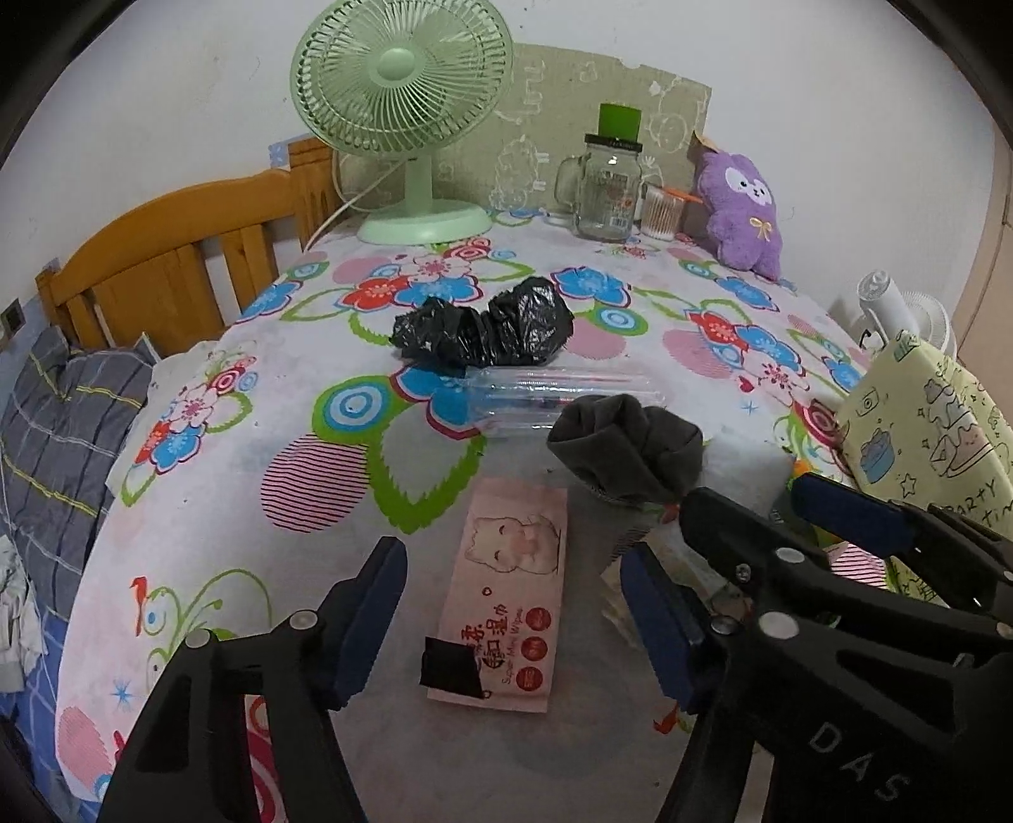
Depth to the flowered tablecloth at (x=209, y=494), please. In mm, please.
154
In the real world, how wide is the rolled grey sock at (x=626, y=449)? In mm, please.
37
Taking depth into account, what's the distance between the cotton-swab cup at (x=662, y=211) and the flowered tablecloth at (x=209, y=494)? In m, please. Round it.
0.60
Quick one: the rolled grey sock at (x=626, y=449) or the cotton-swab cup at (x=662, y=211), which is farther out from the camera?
cotton-swab cup
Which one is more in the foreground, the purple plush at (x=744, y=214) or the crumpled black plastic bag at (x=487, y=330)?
crumpled black plastic bag
